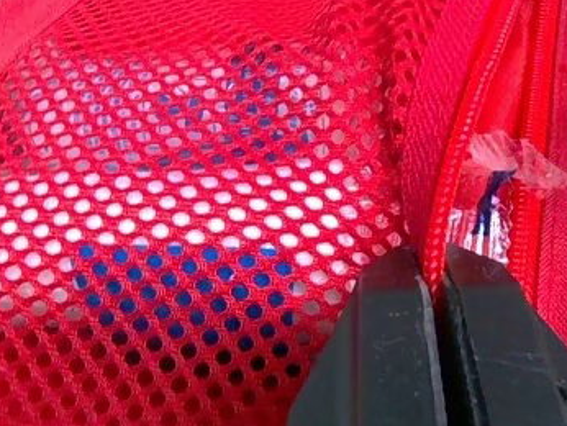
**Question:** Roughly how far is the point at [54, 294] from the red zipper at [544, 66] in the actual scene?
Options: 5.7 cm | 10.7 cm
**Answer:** 10.7 cm

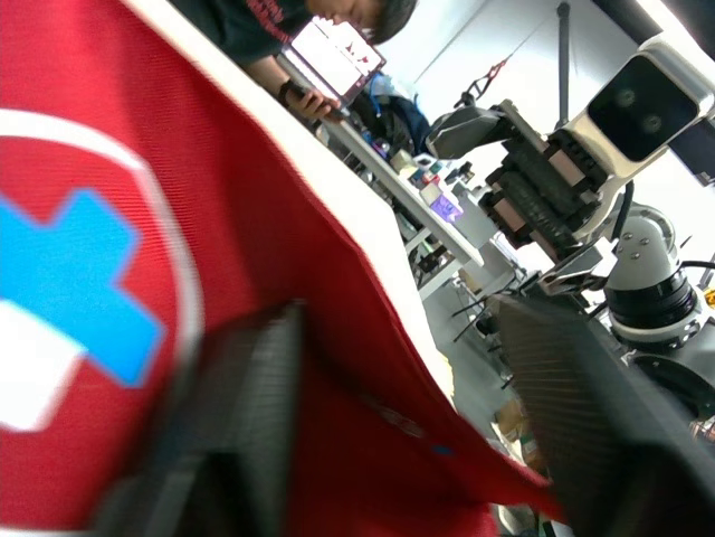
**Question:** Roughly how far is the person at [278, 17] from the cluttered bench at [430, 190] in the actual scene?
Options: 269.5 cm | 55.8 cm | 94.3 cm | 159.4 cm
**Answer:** 55.8 cm

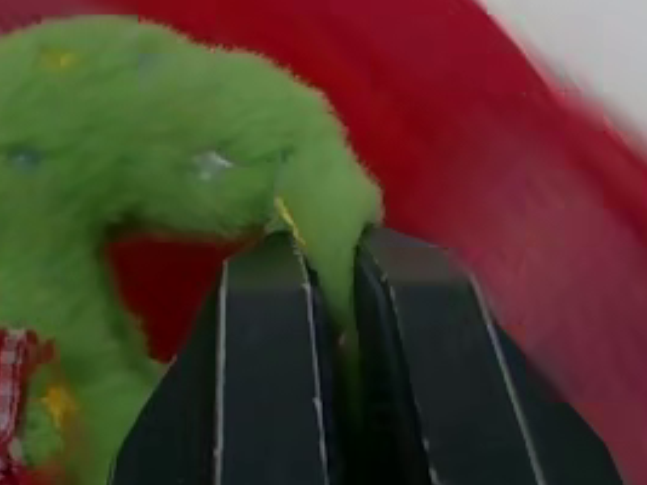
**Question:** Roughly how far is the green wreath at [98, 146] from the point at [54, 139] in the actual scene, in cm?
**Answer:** 0.5 cm

